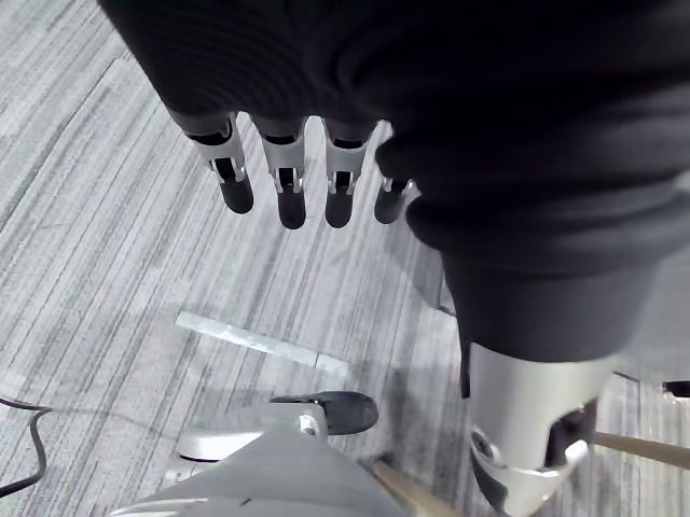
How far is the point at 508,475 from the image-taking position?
11.7cm

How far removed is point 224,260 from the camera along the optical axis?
1.963ft

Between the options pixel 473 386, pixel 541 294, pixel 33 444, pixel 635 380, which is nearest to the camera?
pixel 541 294

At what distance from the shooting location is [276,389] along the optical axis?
544mm

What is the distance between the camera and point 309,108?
6.8 centimetres

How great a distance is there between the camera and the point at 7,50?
64.3cm

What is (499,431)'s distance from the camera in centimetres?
9.6

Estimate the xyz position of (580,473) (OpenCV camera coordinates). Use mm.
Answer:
(430, 386, 616)

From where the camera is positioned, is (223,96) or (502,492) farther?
(502,492)

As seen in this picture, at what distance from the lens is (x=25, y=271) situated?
0.54 meters

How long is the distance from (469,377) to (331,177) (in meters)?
0.11

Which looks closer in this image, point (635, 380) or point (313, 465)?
point (313, 465)

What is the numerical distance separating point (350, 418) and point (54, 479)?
429mm

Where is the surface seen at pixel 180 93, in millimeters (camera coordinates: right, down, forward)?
(-35, -36, 67)

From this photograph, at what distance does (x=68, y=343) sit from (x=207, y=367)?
0.21 meters

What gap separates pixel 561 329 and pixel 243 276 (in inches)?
22.96

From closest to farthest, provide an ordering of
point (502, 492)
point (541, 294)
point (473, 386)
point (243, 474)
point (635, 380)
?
point (541, 294)
point (473, 386)
point (502, 492)
point (243, 474)
point (635, 380)

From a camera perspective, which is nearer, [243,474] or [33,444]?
[243,474]

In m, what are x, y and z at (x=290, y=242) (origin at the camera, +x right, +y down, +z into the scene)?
(-0.121, -0.051, 0.630)

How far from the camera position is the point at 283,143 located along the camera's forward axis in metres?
0.13

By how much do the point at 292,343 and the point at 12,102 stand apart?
708 mm

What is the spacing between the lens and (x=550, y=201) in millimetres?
62

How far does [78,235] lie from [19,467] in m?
0.36
